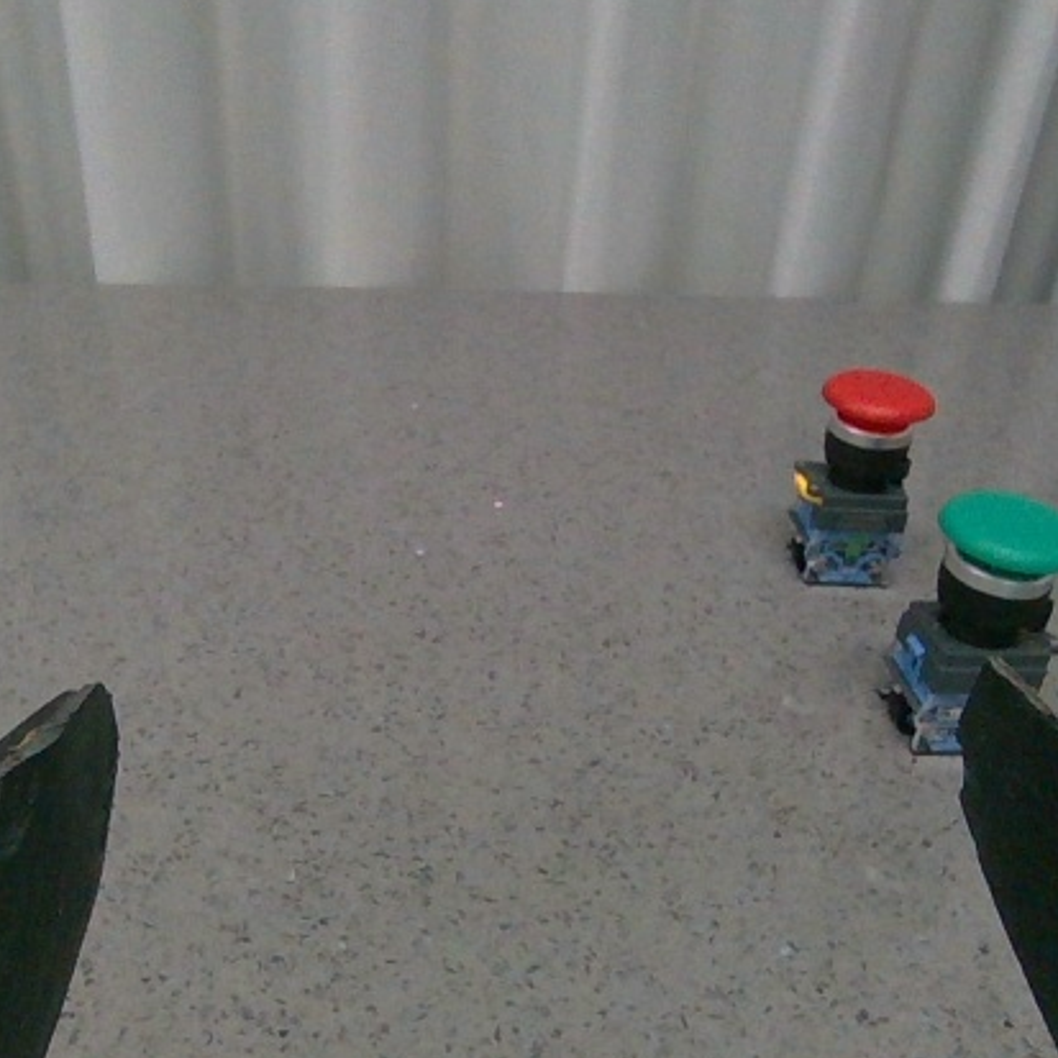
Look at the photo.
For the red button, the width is 3.5cm.
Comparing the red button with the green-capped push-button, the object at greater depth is the red button.
